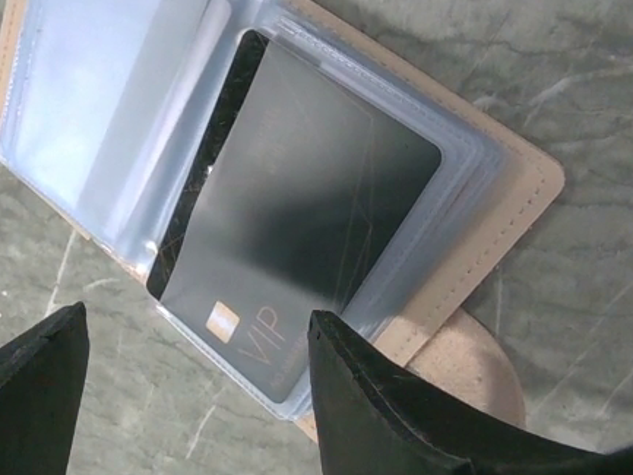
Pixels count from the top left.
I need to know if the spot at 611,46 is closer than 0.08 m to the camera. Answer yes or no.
no
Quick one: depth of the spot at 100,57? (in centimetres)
17.2 cm
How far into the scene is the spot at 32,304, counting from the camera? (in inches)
9.4 in
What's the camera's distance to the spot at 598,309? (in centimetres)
14.6 cm
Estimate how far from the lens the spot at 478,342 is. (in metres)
0.159 m
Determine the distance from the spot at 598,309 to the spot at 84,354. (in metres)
0.113 m
